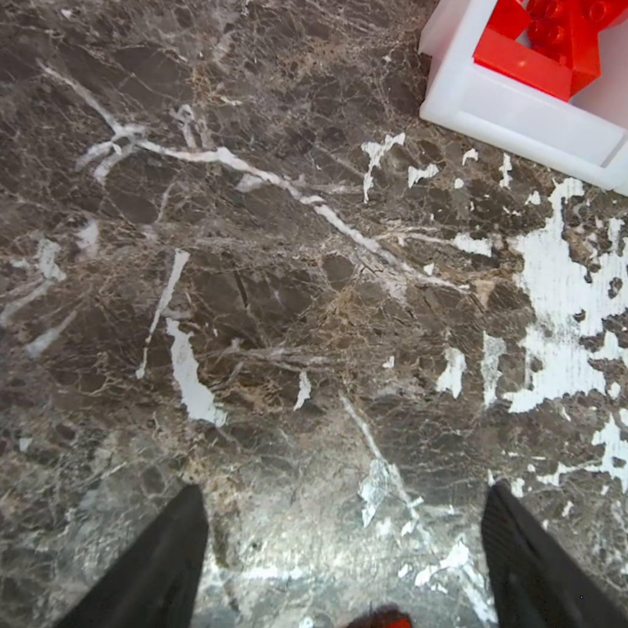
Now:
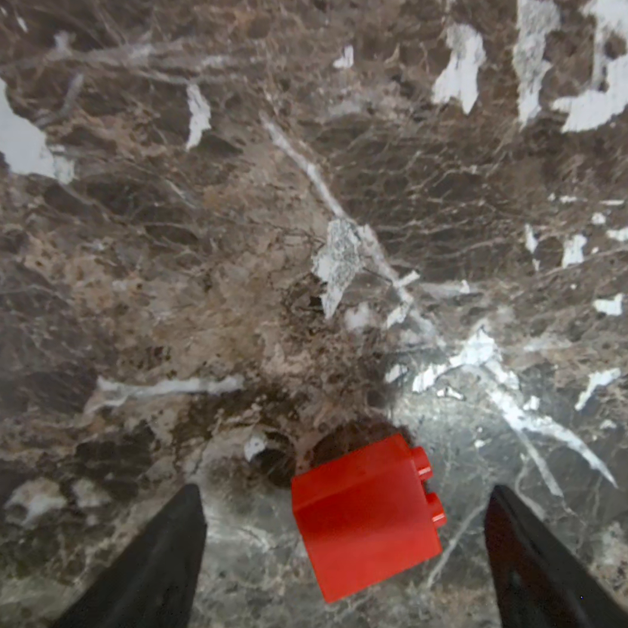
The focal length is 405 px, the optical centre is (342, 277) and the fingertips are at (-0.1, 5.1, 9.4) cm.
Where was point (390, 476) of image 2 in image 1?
out of view
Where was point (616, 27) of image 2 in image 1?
[536, 354]
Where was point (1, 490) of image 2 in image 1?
out of view
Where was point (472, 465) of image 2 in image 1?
out of view
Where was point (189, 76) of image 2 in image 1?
[302, 367]
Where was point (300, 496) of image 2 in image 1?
out of view
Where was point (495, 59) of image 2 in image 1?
[471, 368]
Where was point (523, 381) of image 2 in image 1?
[487, 581]
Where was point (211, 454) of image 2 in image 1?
out of view
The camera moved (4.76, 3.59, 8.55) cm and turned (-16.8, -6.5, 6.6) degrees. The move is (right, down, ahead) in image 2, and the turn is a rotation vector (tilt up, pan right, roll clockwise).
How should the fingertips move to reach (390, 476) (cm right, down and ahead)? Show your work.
In image 1: out of view, so can't triangulate
Depth by eye ≈ 11.8 cm
Right of the camera ≈ 1.4 cm
Down from the camera ≈ 5.4 cm
From the fingertips = (right, down, depth) − fingertips = (1.4, 5.4, 11.8) − (-0.1, 5.1, 9.4) = (1.5, 0.3, 2.4) cm
Is that point where the fingertips would close? no
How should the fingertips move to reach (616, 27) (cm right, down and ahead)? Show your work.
In image 1: (536, 354)
Lens distortion: small, but non-square pixels can throw off triangulation
Depth by eye ≈ 13.0 cm
Right of the camera ≈ 8.9 cm
Down from the camera ≈ -7.6 cm
From the fingertips = (right, down, depth) − fingertips = (8.9, -7.6, 13.0) − (-0.1, 5.1, 9.4) = (9.0, -12.7, 3.6) cm
Is that point where the fingertips would close? no
